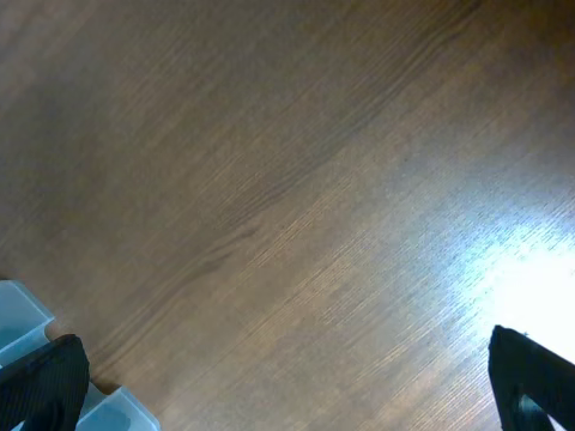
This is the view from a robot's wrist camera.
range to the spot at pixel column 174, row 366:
15.9 inches.
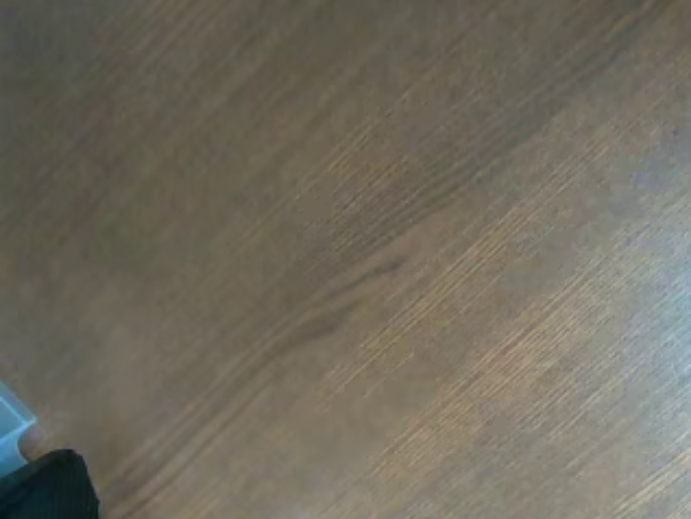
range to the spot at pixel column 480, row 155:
15.0 inches.
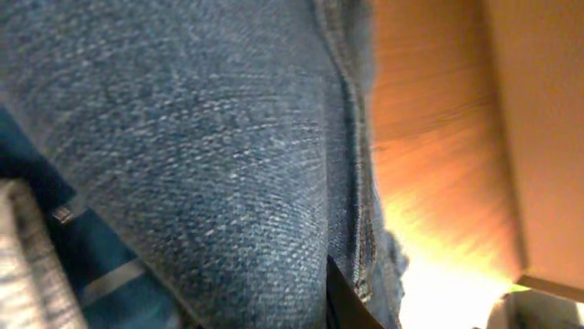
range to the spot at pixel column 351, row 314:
2.3 inches.
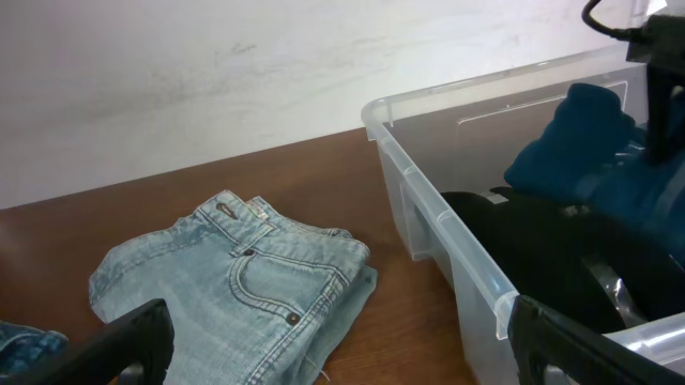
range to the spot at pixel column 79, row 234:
19.4 inches.
